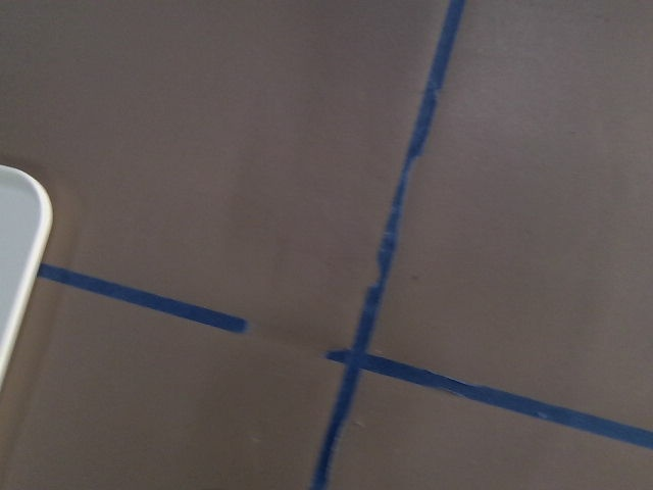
### Given 6.3 inches, is the tray at (x=16, y=264) nearer the camera than that? Write 1 for yes and 0 for no.
0

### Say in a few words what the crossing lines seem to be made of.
adhesive tape

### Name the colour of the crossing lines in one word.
Blue

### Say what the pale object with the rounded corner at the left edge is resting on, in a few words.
a brownish flat surface

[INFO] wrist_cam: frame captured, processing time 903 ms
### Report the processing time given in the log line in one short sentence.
The processing time was 903 ms.

### What's the distance to pixel (x=602, y=33) from the camera position? (Unit: inches)
11.6

### Pixel (x=508, y=469) — depth? (Unit: inches)
10.9

